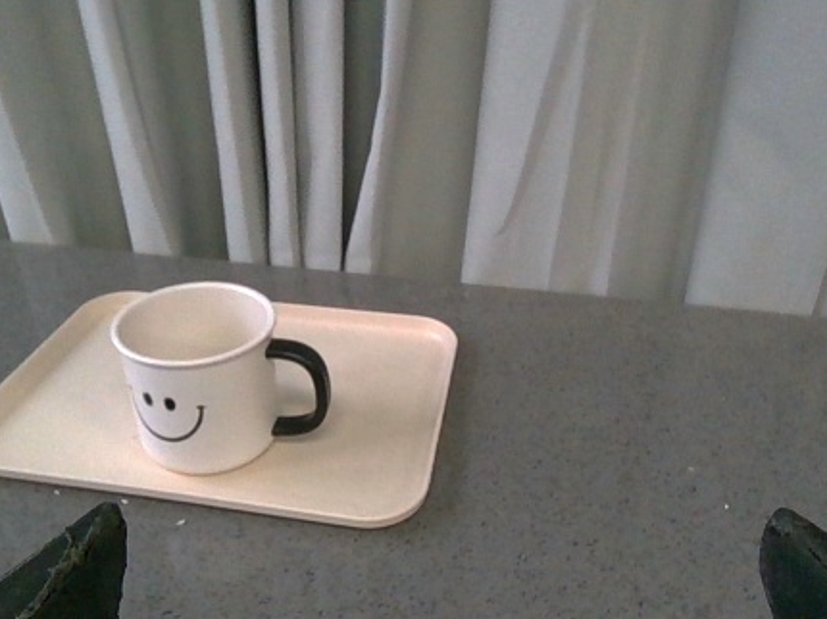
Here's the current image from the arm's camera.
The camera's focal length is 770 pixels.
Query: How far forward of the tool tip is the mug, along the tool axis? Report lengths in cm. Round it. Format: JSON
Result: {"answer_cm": 28}
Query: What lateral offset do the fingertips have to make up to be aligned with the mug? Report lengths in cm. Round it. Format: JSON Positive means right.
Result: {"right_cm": -9}
